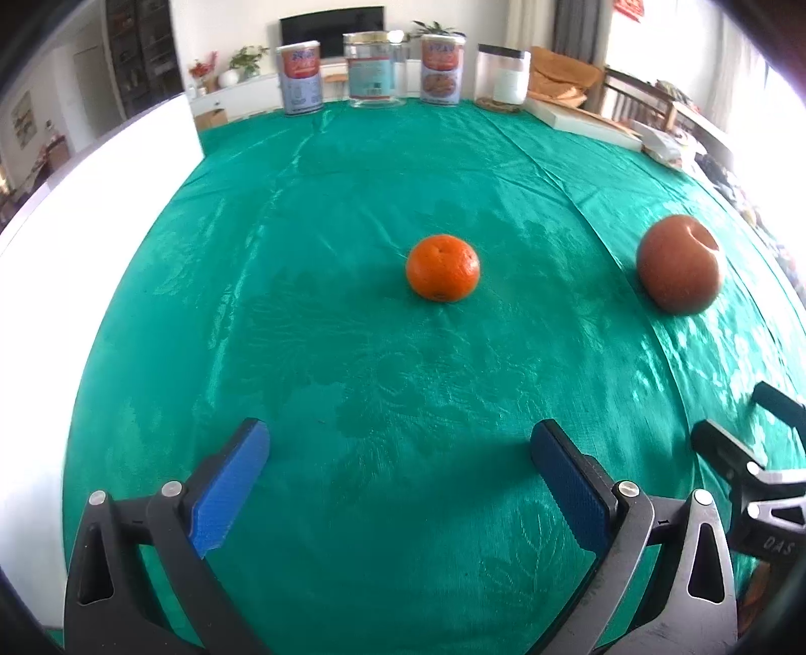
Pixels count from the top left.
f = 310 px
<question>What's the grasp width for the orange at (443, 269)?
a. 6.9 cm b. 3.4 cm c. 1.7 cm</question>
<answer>b.</answer>
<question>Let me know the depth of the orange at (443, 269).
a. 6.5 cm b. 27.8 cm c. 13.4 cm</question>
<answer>c.</answer>
